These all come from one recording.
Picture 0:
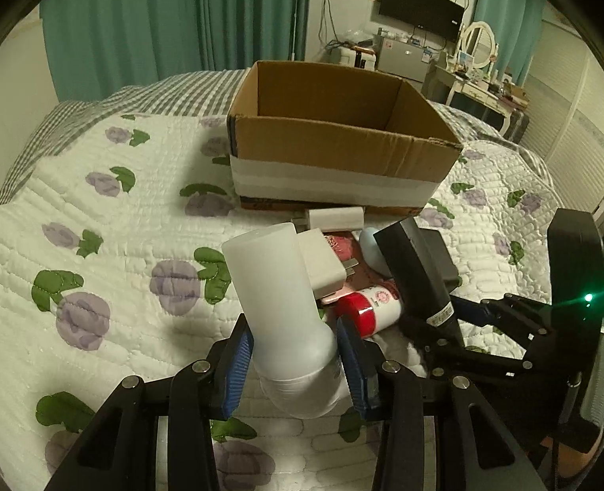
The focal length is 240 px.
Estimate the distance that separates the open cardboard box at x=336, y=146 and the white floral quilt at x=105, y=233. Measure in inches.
9 in

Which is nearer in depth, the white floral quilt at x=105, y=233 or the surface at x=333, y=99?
The white floral quilt at x=105, y=233

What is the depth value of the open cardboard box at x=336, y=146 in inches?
7 in

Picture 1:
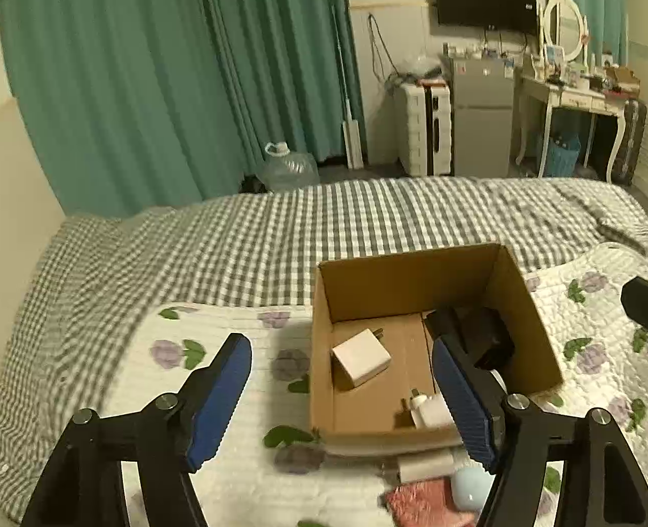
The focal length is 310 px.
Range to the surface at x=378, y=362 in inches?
13 in

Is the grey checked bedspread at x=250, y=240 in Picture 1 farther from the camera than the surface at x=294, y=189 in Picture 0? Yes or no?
Yes

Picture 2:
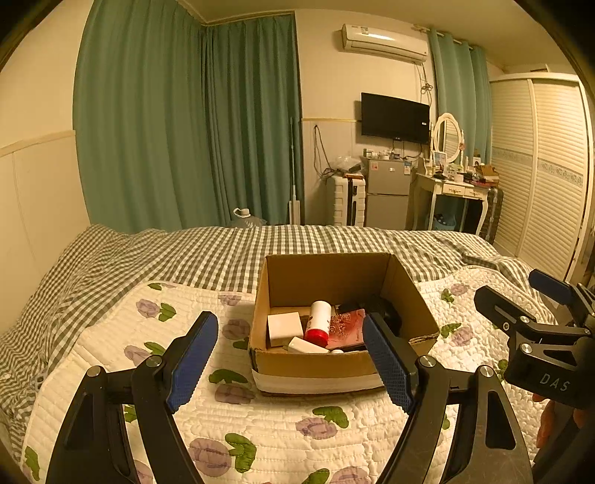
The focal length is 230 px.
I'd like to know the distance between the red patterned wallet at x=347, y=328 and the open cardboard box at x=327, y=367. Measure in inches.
5 in

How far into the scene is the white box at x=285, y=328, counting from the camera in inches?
13 in

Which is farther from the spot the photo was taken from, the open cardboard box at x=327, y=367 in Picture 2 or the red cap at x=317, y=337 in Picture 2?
The red cap

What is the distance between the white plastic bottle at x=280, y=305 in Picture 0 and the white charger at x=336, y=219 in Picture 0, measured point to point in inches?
6 in

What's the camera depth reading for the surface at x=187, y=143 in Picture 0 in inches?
12 in

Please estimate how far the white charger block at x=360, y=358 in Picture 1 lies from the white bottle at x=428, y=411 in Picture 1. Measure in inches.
4 in

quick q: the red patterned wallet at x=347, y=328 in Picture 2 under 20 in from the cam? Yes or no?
Yes

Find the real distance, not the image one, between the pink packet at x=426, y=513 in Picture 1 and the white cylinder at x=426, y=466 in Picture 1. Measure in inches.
2 in

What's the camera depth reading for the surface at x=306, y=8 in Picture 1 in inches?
62 in

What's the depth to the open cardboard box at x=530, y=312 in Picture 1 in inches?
10 in

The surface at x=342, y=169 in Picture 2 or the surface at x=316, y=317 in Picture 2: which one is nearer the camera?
The surface at x=316, y=317 in Picture 2

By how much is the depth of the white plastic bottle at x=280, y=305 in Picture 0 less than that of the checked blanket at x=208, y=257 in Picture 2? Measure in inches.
17 in

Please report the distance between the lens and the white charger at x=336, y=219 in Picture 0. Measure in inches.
9 in

